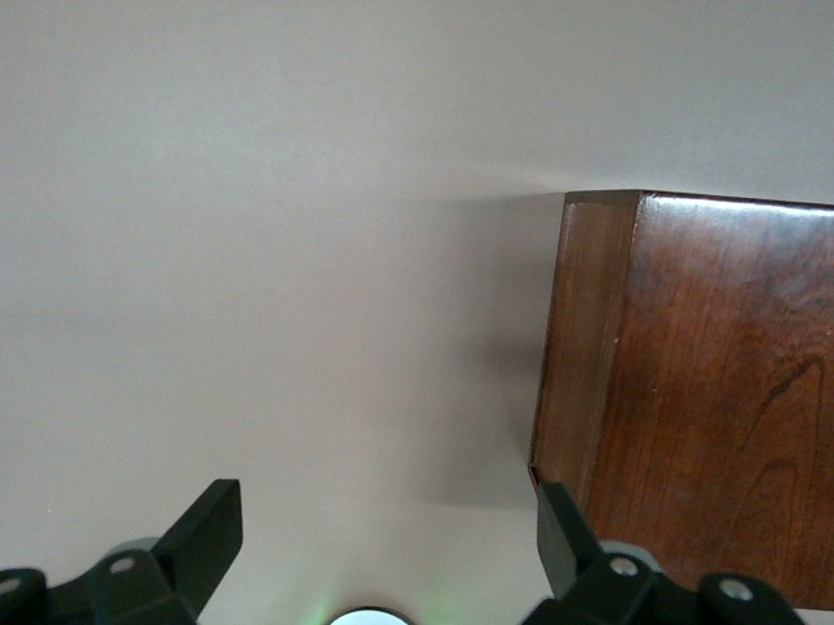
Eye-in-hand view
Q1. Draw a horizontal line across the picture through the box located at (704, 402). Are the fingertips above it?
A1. no

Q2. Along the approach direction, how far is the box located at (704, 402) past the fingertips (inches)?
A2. 9.2 inches

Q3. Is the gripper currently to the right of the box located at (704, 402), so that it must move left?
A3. no

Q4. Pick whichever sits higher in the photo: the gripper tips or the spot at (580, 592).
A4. the gripper tips

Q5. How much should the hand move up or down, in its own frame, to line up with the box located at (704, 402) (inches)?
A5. 1.0 inches down

